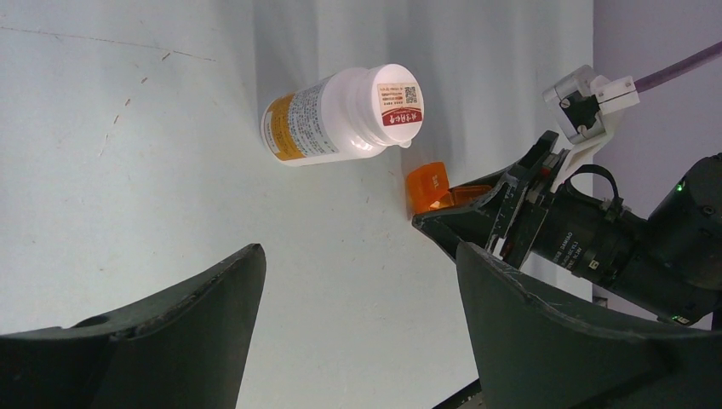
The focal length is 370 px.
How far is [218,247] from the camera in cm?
22.9

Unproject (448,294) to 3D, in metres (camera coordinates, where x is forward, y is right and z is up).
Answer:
(0.393, 0.091, -0.096)

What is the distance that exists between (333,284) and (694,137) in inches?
28.13

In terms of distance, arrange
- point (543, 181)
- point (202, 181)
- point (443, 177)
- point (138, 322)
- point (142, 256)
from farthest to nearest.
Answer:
point (443, 177), point (543, 181), point (202, 181), point (142, 256), point (138, 322)

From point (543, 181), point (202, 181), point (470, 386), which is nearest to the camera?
point (202, 181)

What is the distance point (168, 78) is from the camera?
0.208 meters

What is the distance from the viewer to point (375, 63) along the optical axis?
0.315 meters

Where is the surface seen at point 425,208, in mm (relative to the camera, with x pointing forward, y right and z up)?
(334, 56, -3)

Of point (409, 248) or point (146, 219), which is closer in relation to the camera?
point (146, 219)

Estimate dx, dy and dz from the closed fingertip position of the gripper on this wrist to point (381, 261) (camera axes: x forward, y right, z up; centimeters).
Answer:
(17.5, 1.8, -3.1)

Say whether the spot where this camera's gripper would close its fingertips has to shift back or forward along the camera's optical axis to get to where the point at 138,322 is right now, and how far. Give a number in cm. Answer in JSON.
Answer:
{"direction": "back", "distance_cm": 7.8}

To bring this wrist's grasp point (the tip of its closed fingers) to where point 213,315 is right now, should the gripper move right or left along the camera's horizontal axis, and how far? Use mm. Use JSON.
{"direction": "left", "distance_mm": 39}

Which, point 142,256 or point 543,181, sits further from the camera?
point 543,181

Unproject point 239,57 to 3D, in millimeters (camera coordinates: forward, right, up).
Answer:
(236, -80, 95)

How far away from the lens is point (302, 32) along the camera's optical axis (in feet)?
0.877

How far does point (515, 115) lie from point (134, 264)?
1.516ft

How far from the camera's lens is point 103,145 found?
0.617 ft

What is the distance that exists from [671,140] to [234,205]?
0.775 metres

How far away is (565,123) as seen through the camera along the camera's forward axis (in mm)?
233

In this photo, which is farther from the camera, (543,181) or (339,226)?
(339,226)

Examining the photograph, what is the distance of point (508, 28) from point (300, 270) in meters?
0.415

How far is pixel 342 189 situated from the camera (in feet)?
0.964

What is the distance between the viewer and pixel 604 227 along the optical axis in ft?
0.826

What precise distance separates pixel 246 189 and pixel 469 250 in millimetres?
161

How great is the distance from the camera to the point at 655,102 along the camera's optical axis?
0.670 meters

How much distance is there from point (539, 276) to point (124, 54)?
56.0 centimetres

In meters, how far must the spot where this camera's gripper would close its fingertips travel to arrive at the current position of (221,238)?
0.120
